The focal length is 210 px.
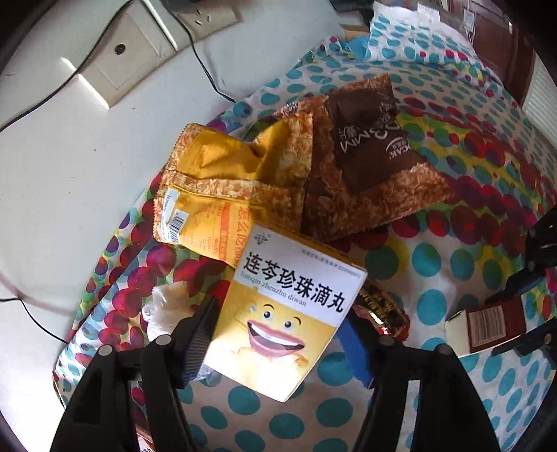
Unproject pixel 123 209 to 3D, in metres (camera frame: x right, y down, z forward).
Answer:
(-0.170, -0.034, 0.194)

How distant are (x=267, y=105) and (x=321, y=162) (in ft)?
0.519

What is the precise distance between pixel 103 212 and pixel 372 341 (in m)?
0.256

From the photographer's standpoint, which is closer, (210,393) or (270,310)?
(270,310)

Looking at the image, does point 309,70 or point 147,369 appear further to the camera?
point 309,70

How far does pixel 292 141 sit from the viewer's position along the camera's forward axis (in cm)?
11.9

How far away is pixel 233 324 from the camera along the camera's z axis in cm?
9.4

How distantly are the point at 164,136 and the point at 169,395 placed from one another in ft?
0.757

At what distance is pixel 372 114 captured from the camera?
0.115 m

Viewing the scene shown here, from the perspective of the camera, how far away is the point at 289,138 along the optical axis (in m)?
0.119

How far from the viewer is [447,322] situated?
10.3cm

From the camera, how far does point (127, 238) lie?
7.58 inches

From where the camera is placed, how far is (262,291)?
0.296ft

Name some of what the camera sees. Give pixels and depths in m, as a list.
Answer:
- snack packets [243, 173]: 0.116 m
- yellow medicine box [288, 313]: 0.088 m
- dotted cloth [434, 271]: 0.119 m

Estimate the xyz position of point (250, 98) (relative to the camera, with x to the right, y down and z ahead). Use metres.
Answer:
(-0.031, -0.181, 0.228)

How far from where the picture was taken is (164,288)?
0.134m

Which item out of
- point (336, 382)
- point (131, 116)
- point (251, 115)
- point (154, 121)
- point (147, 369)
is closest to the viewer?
point (147, 369)

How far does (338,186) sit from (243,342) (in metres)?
0.103
